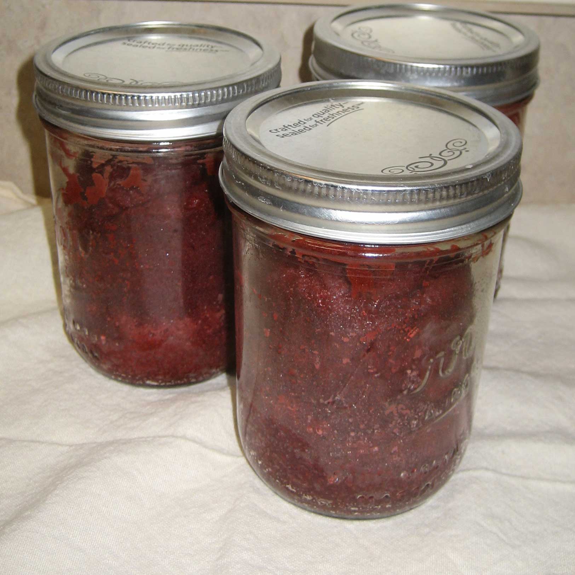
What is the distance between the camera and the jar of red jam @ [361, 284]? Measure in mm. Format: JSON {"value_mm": 348}
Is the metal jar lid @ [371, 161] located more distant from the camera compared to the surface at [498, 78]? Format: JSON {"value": false}
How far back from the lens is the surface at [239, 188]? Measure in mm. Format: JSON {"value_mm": 357}
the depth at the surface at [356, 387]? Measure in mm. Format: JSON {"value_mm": 365}
